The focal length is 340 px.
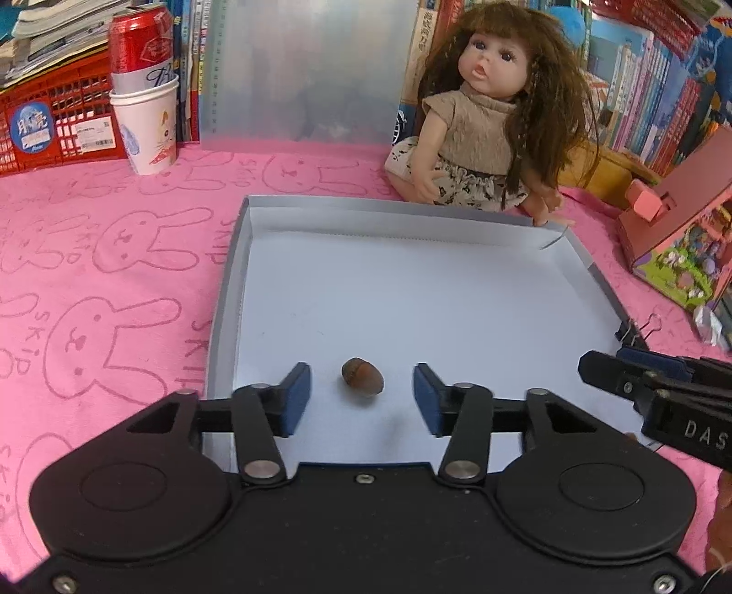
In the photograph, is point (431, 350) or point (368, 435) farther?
point (431, 350)

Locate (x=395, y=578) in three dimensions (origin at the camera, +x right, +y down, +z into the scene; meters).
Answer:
(0.004, 0.041, 0.035)

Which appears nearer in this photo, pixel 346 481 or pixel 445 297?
pixel 346 481

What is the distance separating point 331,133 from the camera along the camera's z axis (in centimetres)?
36.7

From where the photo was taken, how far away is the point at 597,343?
0.782 feet

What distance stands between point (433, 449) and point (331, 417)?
5.7cm

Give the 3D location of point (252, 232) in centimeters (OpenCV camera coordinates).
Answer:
(-8.6, -4.3, 25.1)

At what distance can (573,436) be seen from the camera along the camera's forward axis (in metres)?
0.063

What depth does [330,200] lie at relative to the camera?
9.85 inches

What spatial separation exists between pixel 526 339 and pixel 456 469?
19.8 cm

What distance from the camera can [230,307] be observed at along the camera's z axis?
18.4cm

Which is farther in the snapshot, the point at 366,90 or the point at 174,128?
the point at 366,90

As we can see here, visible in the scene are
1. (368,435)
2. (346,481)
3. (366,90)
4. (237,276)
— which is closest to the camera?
(346,481)

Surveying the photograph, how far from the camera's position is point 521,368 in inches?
8.31

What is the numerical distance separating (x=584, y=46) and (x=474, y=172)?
0.326 meters

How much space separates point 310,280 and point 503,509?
0.653 ft

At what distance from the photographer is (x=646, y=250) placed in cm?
30.4

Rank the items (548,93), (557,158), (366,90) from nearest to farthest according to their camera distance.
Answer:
1. (548,93)
2. (557,158)
3. (366,90)

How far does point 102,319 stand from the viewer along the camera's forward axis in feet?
0.587

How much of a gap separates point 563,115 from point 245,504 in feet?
1.124

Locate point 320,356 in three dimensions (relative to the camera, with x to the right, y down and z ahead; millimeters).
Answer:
(-25, 39, 194)

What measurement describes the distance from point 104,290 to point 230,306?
0.112 metres

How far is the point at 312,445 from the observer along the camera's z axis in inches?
6.23
